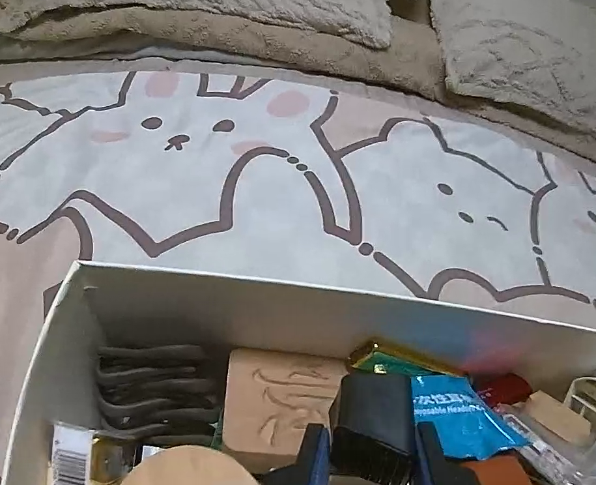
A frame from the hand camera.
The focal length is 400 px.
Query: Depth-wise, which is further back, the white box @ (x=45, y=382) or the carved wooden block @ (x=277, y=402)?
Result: carved wooden block
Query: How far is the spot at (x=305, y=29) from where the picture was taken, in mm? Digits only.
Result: 567
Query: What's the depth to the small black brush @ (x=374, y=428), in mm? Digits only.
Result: 100
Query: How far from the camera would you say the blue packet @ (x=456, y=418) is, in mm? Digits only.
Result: 148
